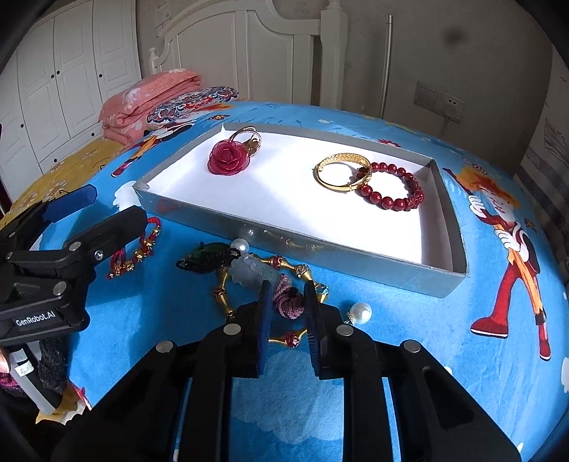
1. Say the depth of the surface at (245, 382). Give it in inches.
4.0 in
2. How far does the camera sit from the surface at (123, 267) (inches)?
5.7 in
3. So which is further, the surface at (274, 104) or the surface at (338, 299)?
The surface at (274, 104)
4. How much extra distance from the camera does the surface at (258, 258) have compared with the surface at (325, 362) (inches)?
3.3 in
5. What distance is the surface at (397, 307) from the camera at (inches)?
5.1 in
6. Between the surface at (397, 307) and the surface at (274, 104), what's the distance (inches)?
17.5 in
